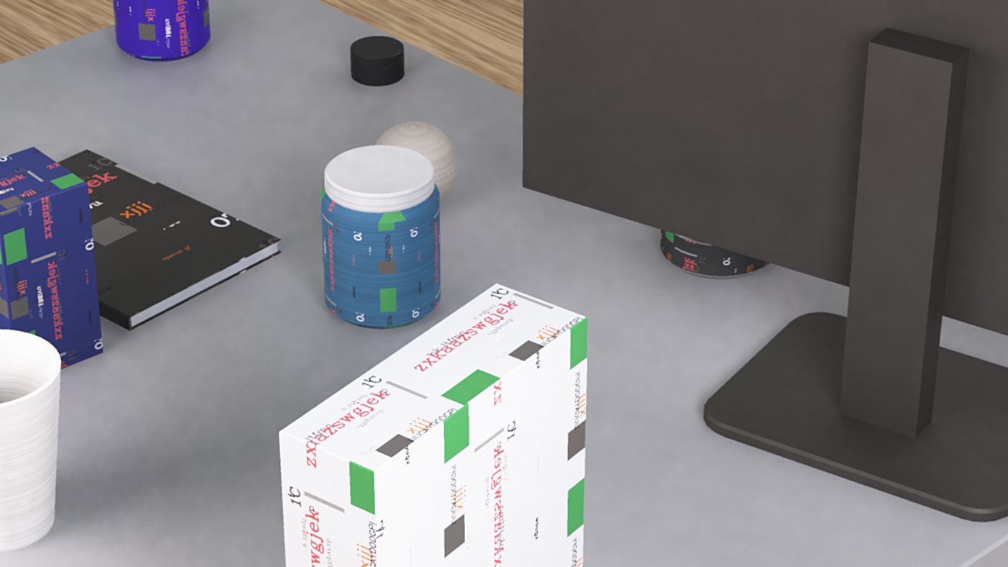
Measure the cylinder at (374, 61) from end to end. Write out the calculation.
Real size: about 4.4 cm
Edge pixels: (351, 61), (403, 61)
Size in pixels = 403 - 351 = 52 px
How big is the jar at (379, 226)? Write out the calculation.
Real size: about 12.9 cm
Edge pixels: (379, 145), (381, 328)
Size in pixels = sqrt((381 - 379)^2 + (328 - 145)^2) = 183 px
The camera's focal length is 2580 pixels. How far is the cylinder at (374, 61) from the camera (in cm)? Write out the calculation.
Distance = focal length * real size / size in pixels = 2580 * 4.4 / 52 = 218.3 cm
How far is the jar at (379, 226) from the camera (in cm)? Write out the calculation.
Distance = focal length * real size / size in pixels = 2580 * 12.9 / 183 = 181.9 cm
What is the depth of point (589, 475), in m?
1.662
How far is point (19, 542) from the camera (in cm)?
159.1
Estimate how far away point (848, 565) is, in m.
1.579
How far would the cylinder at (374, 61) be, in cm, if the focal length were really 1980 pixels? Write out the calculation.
Distance = focal length * real size / size in pixels = 1980 * 4.4 / 52 = 167.5 cm
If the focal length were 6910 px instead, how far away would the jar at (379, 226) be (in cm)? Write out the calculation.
Distance = focal length * real size / size in pixels = 6910 * 12.9 / 183 = 487.1 cm
